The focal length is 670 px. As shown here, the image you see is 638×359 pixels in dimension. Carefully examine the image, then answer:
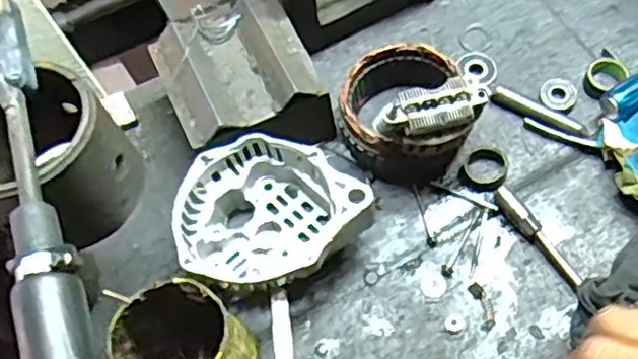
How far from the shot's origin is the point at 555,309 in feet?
1.751

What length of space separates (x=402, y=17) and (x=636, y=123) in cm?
26.1

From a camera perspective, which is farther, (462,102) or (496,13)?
(496,13)

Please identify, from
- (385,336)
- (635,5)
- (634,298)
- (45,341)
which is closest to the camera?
(45,341)

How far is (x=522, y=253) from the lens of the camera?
561mm

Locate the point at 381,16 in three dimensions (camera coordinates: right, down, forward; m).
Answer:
(0.066, -0.166, 0.682)

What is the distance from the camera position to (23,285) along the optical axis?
33.9cm

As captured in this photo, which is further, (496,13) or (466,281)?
(496,13)

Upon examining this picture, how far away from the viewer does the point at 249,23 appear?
596 mm

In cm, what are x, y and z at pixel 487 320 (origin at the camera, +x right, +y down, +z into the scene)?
(13.9, 11.7, 53.6)

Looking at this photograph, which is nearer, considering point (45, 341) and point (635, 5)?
point (45, 341)

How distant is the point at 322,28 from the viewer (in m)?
0.659

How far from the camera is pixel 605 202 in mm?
572

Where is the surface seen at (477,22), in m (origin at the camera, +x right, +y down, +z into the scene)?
(0.166, -0.164, 0.683)

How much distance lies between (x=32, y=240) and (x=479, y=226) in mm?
355

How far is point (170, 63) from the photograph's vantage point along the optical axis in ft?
1.959

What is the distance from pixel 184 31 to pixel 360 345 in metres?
0.302

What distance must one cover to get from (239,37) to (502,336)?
1.116ft

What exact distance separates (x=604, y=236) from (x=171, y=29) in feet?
1.355

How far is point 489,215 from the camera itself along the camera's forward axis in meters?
0.577

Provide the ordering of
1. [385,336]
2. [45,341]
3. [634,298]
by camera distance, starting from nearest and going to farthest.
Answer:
[45,341], [634,298], [385,336]

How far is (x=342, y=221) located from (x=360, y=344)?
0.107m

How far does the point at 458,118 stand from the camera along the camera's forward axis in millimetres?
516
